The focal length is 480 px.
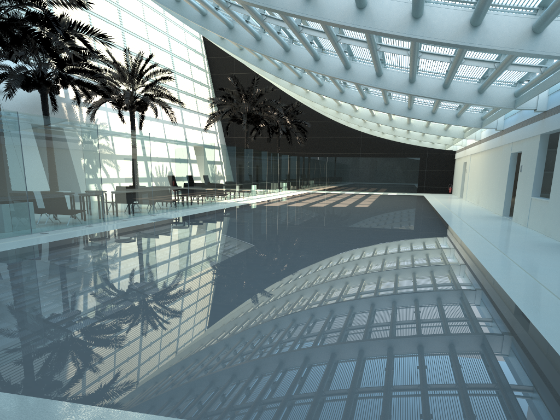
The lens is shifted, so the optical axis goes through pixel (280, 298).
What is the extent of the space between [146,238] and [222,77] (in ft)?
108

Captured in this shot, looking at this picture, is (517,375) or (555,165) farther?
(555,165)

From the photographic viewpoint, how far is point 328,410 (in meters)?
3.16

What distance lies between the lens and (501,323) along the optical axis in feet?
16.7

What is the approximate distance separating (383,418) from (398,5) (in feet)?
25.2

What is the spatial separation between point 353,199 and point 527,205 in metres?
14.7

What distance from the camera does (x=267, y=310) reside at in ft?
17.7

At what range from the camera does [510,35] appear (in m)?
7.75

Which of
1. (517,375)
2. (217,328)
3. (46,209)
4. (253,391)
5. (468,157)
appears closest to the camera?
(253,391)

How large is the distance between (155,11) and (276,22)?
81.1 ft

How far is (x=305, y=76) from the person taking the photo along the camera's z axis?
20.1 meters

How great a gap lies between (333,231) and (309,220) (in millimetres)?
2779

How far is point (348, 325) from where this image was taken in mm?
4950

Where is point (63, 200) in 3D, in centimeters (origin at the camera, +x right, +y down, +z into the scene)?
(-540, -246, 1191)

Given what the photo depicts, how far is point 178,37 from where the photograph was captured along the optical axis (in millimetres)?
34295

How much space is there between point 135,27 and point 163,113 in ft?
16.2

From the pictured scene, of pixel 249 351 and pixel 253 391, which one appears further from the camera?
pixel 249 351

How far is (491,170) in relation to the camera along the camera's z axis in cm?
2103

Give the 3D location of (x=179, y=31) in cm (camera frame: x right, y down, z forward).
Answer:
(-728, -1936, 3460)

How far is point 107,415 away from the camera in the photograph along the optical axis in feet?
9.97

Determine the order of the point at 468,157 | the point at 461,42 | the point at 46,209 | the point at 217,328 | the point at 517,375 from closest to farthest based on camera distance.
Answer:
1. the point at 517,375
2. the point at 217,328
3. the point at 461,42
4. the point at 46,209
5. the point at 468,157

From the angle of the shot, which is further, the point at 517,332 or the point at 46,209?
the point at 46,209

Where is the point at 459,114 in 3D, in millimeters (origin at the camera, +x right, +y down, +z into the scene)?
(6875, -7048, 18247)
